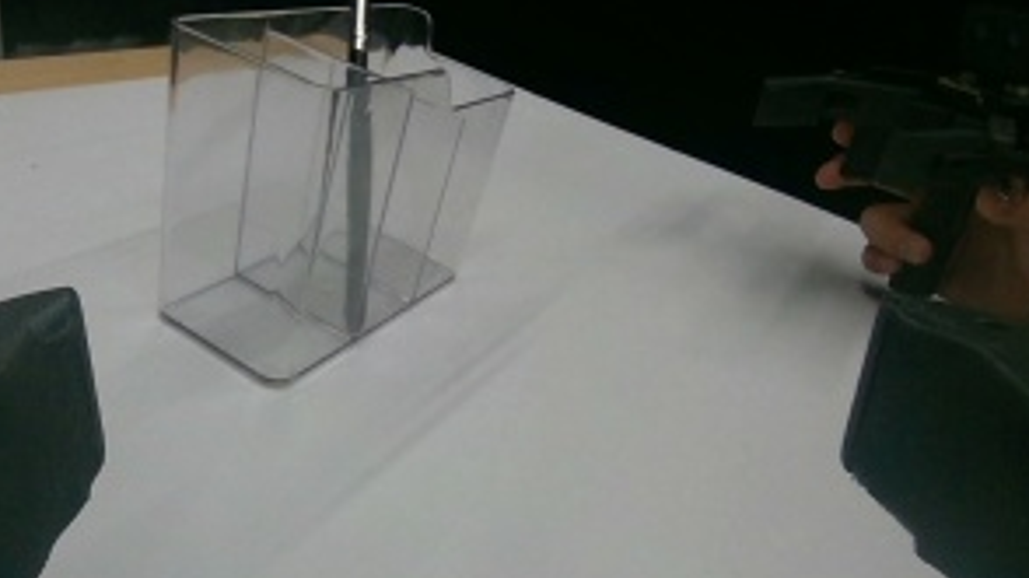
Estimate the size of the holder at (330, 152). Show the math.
True span ≈ 13.1 cm
Opposite edges: (327, 355), (345, 9)
Apparent span = √((345 − 327)² + (355 − 9)²) = 346 px
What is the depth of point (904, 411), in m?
0.08
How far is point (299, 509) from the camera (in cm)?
21.4
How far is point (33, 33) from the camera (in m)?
2.35
